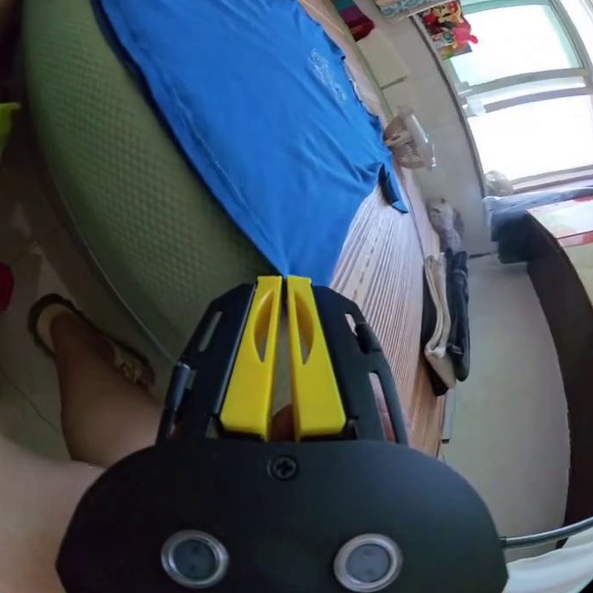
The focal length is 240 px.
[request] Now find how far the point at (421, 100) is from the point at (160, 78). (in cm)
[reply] 258.5
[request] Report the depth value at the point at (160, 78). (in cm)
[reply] 17.1
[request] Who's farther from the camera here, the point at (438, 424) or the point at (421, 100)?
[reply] point at (421, 100)
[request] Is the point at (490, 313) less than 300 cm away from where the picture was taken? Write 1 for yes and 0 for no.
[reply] 1
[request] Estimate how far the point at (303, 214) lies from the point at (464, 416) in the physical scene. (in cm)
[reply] 196.9
